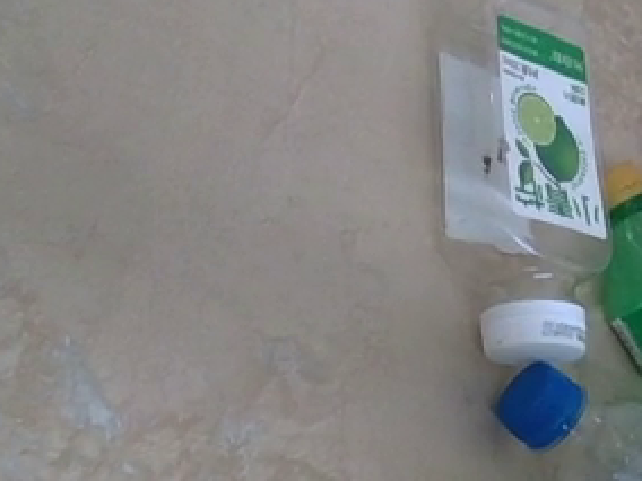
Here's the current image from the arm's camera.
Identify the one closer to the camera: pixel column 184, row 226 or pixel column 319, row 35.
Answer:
pixel column 184, row 226
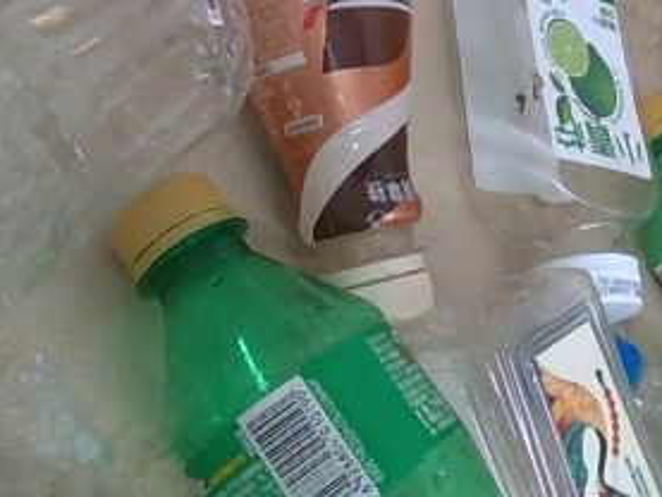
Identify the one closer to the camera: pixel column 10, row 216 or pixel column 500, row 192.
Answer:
pixel column 10, row 216
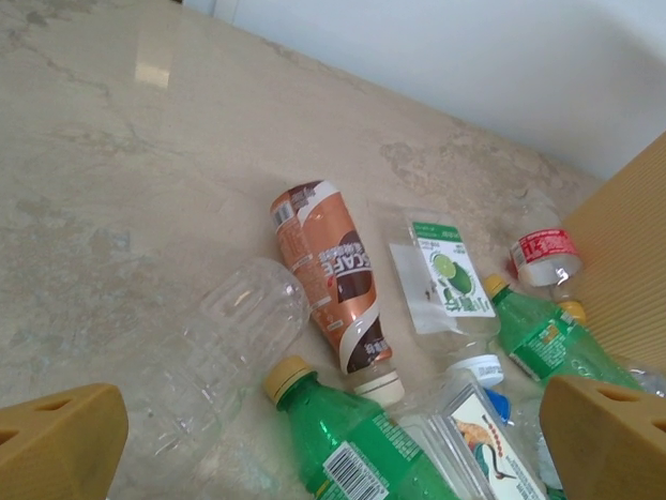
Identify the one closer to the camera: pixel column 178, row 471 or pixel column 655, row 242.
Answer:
pixel column 178, row 471
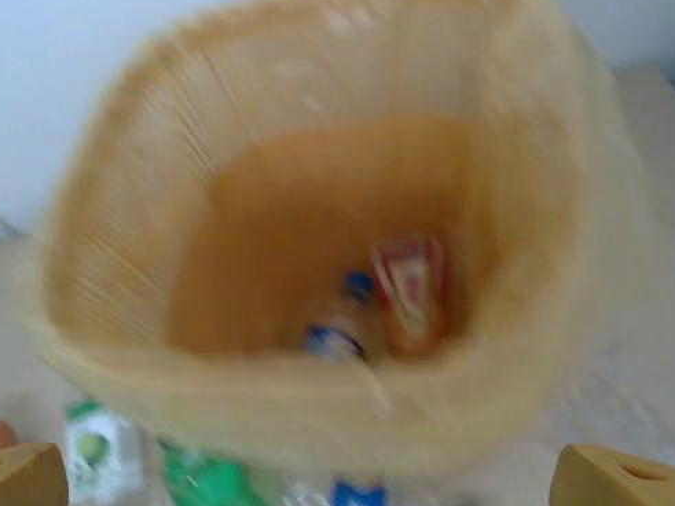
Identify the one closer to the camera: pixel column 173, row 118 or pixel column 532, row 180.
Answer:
pixel column 532, row 180
